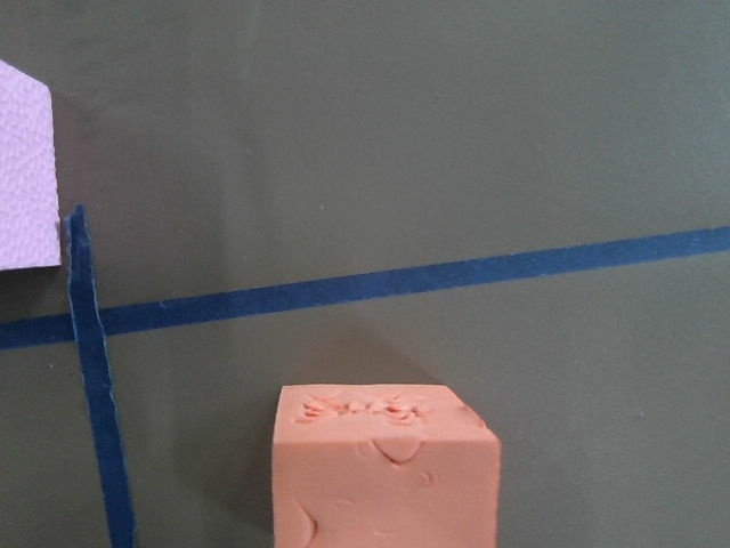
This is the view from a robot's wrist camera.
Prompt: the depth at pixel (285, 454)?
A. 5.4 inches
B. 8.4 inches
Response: A

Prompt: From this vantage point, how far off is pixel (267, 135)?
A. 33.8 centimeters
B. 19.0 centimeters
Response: B

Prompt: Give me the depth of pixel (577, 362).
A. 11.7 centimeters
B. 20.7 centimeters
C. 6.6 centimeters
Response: B

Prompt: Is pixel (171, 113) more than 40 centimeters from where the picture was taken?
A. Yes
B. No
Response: B

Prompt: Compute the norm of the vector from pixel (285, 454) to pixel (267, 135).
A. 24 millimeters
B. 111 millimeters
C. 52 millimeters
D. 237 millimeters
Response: B

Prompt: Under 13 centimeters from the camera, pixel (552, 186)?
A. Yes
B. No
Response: B

